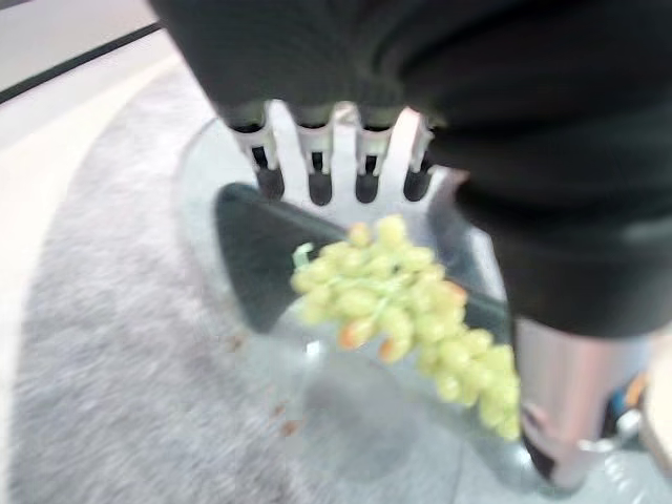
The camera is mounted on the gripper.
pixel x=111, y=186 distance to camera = 31.6 in
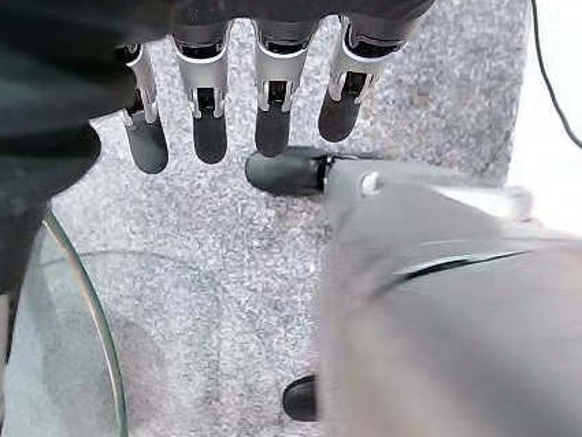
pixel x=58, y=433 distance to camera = 26.4 in
